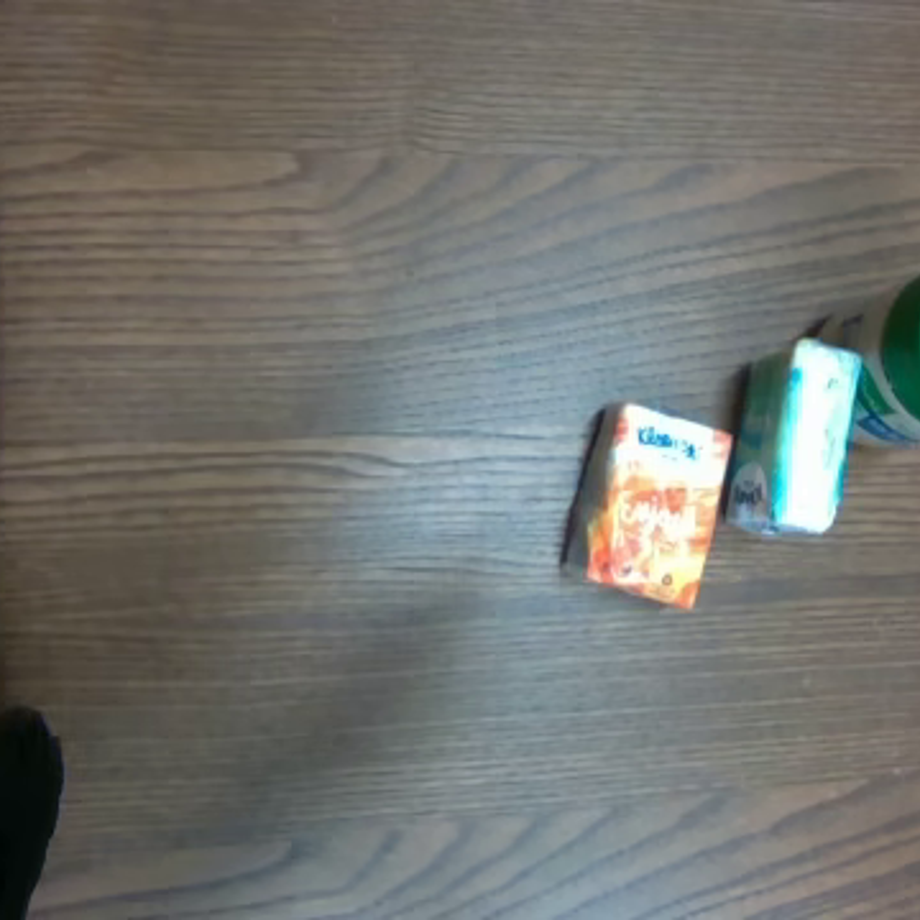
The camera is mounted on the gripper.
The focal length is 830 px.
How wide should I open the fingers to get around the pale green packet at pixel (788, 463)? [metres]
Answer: 0.044
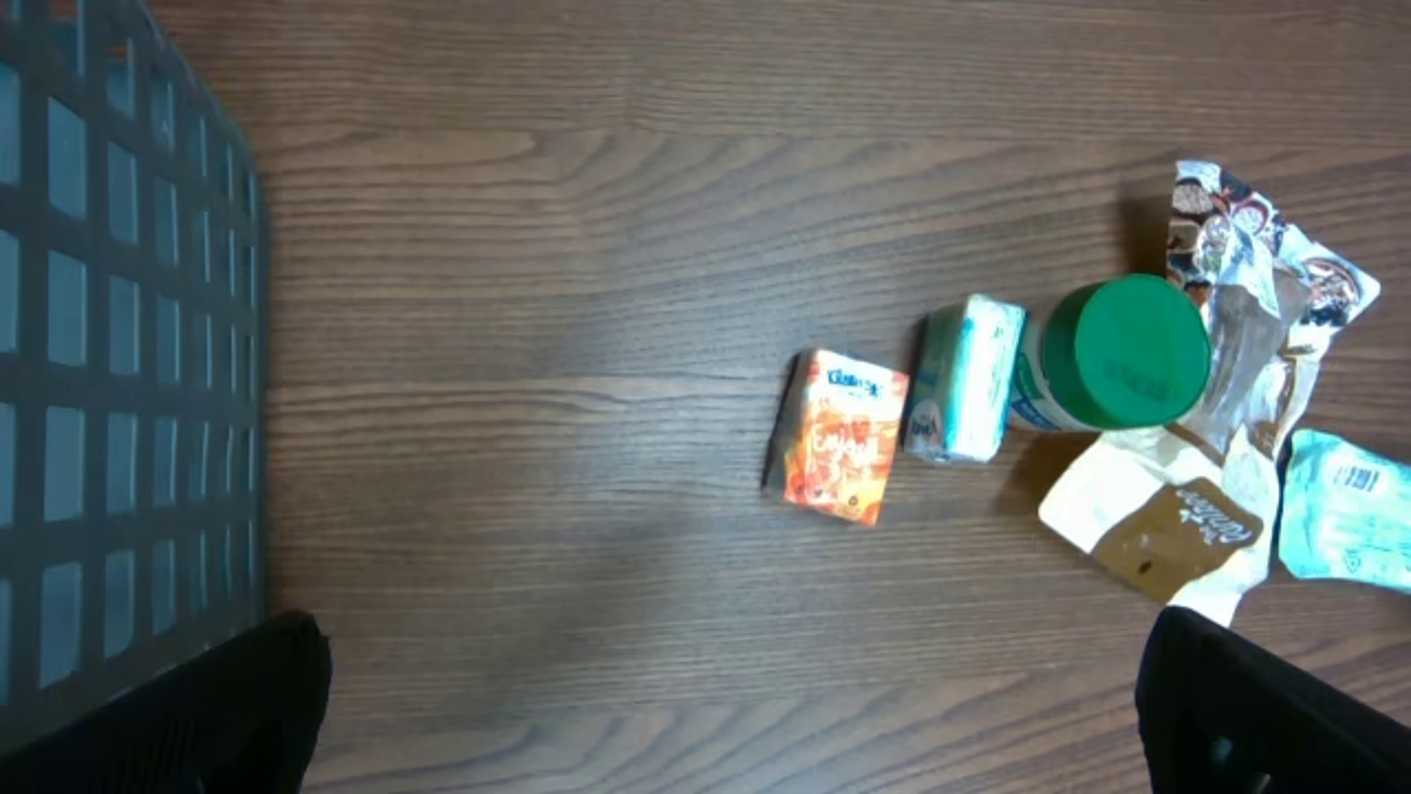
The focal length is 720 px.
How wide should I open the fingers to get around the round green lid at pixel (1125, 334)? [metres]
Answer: 0.069
